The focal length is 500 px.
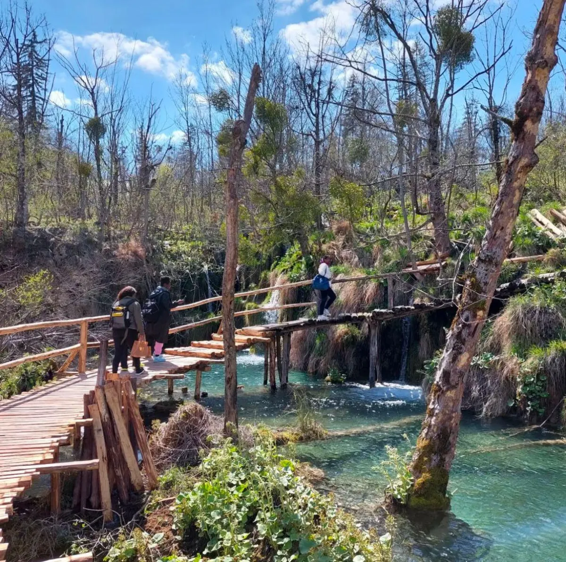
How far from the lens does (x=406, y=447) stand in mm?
8430

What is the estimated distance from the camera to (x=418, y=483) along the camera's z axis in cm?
562

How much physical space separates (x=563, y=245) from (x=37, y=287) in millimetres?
12326

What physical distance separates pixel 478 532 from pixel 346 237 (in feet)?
43.0

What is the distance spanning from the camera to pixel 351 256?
16609 mm

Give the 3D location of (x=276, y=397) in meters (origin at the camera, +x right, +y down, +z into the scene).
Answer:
(-0.17, 2.84, 12.23)

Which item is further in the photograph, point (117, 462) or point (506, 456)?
point (506, 456)

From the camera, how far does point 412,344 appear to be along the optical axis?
13.5m

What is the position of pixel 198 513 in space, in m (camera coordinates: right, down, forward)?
(-0.81, 2.25, 4.84)

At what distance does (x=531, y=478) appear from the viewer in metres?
6.99

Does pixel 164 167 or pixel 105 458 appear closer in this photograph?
pixel 105 458

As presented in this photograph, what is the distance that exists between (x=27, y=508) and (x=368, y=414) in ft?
22.1

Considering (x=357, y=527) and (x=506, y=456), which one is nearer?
(x=357, y=527)

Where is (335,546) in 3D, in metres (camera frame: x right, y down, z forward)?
(0.43, 2.18, 4.11)

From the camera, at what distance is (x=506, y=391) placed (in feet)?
32.2

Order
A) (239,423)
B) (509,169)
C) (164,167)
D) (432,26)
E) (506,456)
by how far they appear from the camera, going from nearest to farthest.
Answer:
1. (509,169)
2. (506,456)
3. (239,423)
4. (432,26)
5. (164,167)

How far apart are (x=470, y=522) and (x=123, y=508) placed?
3.96 m

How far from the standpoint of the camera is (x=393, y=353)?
14086 mm

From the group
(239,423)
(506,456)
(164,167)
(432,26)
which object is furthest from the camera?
(164,167)

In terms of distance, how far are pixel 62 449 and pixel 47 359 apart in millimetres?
1909

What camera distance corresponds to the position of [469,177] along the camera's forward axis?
17875 mm

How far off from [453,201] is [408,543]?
14831 millimetres

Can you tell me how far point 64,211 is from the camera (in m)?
23.5
